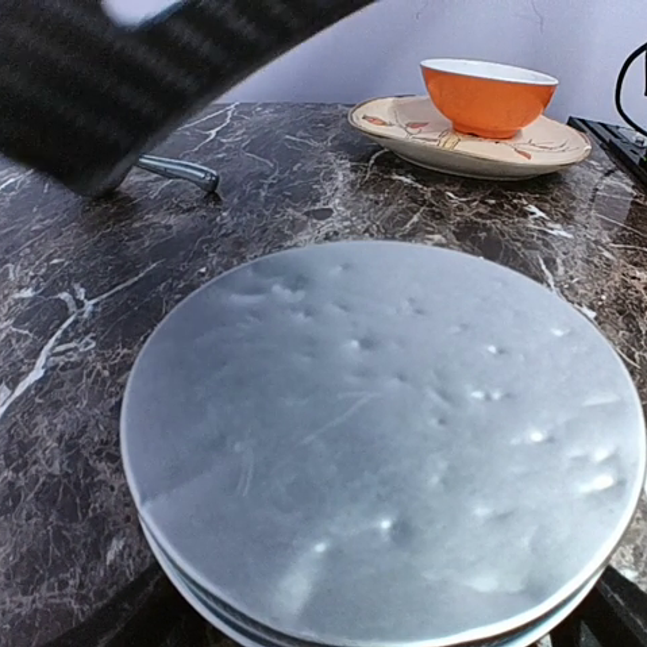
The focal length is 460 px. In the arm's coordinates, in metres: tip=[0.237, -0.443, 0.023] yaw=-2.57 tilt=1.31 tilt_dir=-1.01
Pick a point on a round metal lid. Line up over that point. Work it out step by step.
Round metal lid: at (384, 442)
Spot straight below the gripper: (376, 572)
Gap right in the image ≈ -0.001 m
Gap up in the image ≈ 0.000 m
Image right, in the arm's axes = (cos(yaw), sin(yaw)) = (cos(-2.57), sin(-2.57)) = (-0.841, -0.541)
Image up, in the arm's axes = (-sin(yaw), cos(yaw)) = (0.541, -0.841)
Move = gap right · image right + gap up · image up = -0.001 · (-0.841, -0.541) + 0.000 · (0.541, -0.841) = (0.001, 0.001) m
Target = tip + move = (0.237, -0.443) + (0.001, 0.001) = (0.238, -0.442) m
Distance to move = √(0.001² + 0.001²) = 0.001 m
Lined up before moving (within 0.02 m)? 0.001 < 0.02, so yes
